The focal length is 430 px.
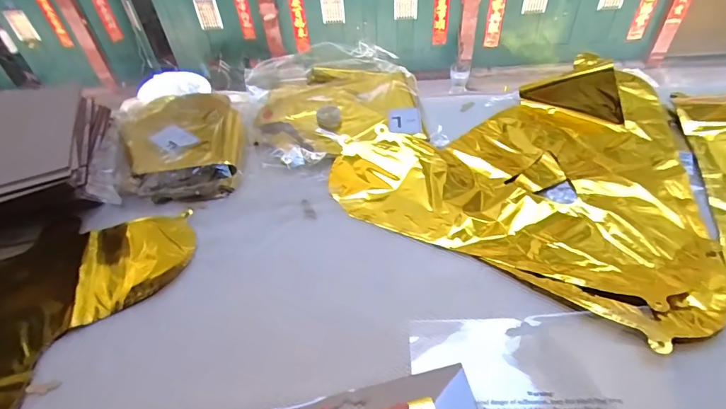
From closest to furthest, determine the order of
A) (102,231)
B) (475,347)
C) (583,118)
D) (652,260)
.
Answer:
(475,347) → (652,260) → (102,231) → (583,118)

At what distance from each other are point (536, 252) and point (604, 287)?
6.6cm

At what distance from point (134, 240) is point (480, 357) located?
37.6 centimetres

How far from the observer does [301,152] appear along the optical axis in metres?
0.527

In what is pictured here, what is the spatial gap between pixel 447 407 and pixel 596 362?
12.5 centimetres

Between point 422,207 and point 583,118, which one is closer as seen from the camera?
point 422,207

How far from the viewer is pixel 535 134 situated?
52.8cm

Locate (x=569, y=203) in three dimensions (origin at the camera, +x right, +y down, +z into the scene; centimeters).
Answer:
(22.2, -0.1, 45.7)

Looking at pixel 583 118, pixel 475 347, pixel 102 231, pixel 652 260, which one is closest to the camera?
pixel 475 347

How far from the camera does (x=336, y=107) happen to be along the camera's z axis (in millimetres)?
554

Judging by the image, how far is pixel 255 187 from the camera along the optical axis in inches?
19.66

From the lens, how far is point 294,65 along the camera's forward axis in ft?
2.075

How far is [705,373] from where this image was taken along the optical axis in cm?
32.3

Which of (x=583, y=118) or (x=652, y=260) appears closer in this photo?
(x=652, y=260)

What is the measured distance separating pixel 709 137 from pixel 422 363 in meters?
0.438

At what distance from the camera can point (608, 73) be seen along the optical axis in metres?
0.517

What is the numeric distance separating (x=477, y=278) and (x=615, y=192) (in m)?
0.189

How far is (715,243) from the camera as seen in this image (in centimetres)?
41.2

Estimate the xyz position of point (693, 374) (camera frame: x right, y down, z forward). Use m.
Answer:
(0.249, 0.128, 0.322)

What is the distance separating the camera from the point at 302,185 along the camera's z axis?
49.7 cm

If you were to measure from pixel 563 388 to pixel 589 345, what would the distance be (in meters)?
0.042

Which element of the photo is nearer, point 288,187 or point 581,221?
point 581,221

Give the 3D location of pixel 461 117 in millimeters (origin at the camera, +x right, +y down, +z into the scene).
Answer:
(138, -122, 598)
